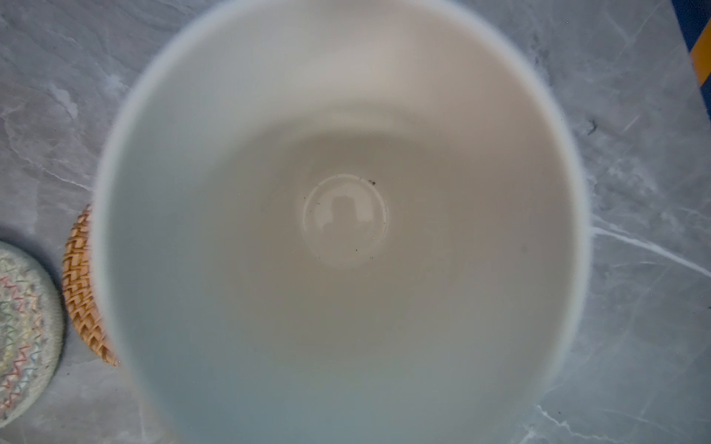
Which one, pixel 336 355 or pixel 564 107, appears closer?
pixel 336 355

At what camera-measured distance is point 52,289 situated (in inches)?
5.68

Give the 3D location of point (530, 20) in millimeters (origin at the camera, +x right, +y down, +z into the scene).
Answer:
(115, -114, 156)

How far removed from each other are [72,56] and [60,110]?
0.033 m

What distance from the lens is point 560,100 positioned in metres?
0.154

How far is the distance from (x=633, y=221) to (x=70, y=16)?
0.367 metres

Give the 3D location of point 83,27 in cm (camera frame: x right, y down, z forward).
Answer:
(-16.3, -10.9, 15.4)

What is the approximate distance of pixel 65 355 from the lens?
0.484 feet

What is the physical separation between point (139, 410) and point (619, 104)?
0.339 metres

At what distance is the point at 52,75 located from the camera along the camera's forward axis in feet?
0.502

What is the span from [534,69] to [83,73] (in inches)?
10.99

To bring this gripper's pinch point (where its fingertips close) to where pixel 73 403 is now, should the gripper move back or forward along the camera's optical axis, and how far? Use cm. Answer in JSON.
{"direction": "forward", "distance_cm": 5.3}

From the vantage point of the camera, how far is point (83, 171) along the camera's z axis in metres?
0.151

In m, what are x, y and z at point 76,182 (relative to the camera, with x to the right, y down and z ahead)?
(-0.164, -0.018, 0.151)

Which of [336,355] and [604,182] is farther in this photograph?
[604,182]

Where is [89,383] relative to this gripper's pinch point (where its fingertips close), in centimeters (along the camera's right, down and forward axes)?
(-15.1, 4.3, 5.3)

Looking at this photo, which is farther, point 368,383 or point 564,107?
point 564,107

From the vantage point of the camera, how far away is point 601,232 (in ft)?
0.500

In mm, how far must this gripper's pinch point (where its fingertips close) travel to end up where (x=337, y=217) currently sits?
67

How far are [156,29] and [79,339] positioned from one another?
0.182 m

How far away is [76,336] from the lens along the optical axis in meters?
0.148

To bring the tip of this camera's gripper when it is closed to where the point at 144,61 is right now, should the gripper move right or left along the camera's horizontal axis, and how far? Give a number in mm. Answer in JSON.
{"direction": "left", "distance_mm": 124}

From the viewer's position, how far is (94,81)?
153mm

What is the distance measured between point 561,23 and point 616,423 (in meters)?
0.231

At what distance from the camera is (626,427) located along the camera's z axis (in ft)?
0.492
